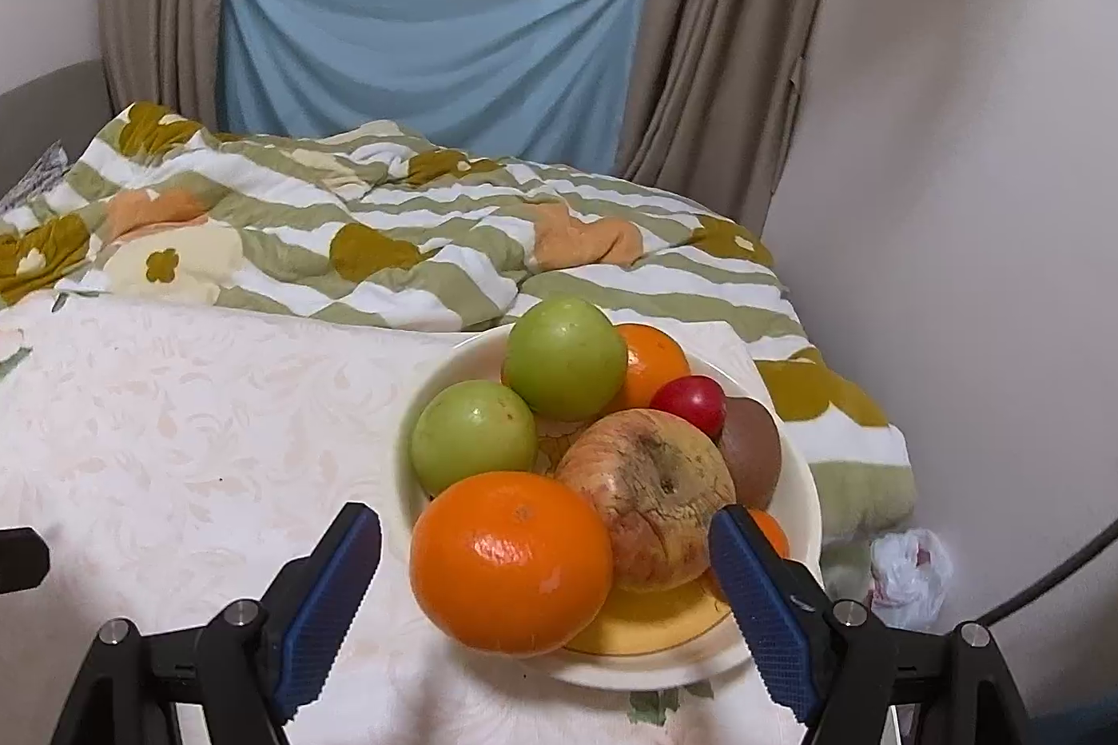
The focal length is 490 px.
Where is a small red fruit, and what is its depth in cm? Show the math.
Location: (693, 397)
Opposite edges: (665, 384), (725, 415)
Size in the image = sqrt((725 - 665)**2 + (415 - 384)**2) = 68 px
Real size ~ 3.0 cm
Depth = focal length * real size / size in the image = 490 * 3.0 / 68 = 21.6 cm
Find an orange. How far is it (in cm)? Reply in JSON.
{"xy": [511, 556], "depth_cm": 12.6}
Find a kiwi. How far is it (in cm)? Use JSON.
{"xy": [750, 437], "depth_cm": 21.4}
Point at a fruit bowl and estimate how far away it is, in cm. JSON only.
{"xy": [662, 639], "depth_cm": 17.4}
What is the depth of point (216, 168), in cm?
71.7
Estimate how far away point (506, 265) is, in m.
0.707
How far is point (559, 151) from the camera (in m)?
1.389
